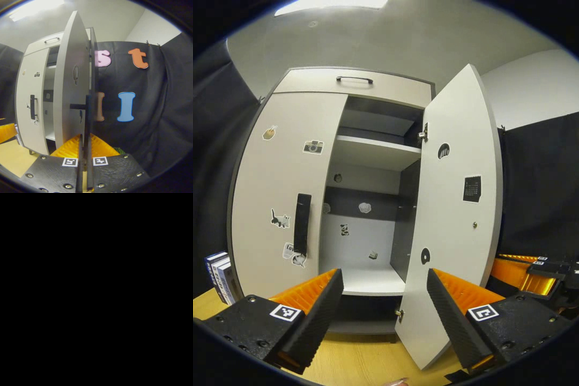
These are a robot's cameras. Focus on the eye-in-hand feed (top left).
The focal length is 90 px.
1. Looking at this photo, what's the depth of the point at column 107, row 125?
The point at column 107, row 125 is at a depth of 752 mm.
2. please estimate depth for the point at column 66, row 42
The camera is separated from the point at column 66, row 42 by 100 mm.
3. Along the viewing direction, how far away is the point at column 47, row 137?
Looking through the camera, the point at column 47, row 137 is about 401 mm away.
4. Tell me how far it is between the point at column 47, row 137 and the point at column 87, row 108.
The straight-line distance between the point at column 47, row 137 and the point at column 87, row 108 is 470 mm.
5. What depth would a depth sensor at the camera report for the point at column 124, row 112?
The depth of the point at column 124, row 112 is 734 mm.
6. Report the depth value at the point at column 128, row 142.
In this image, the depth of the point at column 128, row 142 is roughly 712 mm.
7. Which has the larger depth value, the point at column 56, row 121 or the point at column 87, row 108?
In this photo, of the point at column 56, row 121 and the point at column 87, row 108, the more distant one is the point at column 87, row 108.
